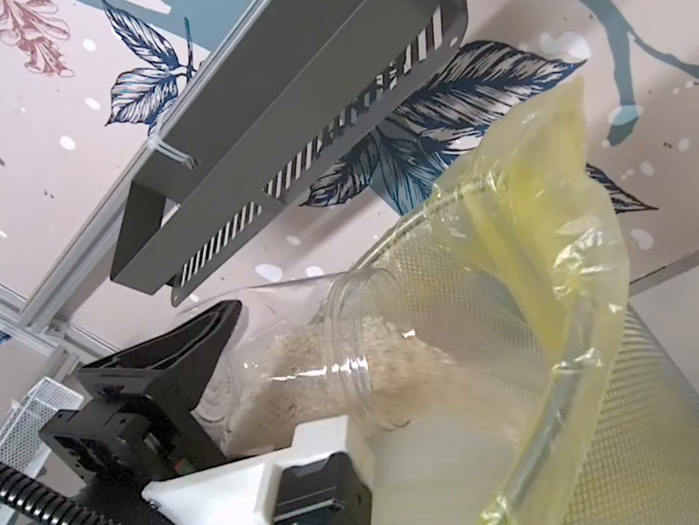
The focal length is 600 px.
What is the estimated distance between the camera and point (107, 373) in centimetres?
29.6

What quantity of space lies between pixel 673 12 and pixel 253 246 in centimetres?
51.6

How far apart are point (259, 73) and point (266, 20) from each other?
4.7 cm

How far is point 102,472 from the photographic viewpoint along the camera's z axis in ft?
0.929

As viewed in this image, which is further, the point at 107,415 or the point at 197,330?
the point at 197,330

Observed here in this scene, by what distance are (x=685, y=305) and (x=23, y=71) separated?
694 mm

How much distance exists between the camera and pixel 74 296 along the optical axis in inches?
36.20

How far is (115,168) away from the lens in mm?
753

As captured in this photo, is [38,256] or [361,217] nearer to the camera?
[361,217]

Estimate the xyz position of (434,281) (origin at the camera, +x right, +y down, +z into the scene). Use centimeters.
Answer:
(6.1, 1.3, 40.9)

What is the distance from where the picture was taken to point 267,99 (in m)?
0.565

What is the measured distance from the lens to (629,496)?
237 mm

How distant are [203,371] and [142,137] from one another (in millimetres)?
475

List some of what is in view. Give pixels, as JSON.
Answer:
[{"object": "wide clear jar", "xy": [286, 305]}]

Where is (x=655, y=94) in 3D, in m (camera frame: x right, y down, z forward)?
(0.270, -0.137, 0.503)

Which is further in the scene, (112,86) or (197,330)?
(112,86)

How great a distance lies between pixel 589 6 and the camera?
1.581 feet

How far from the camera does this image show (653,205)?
568mm
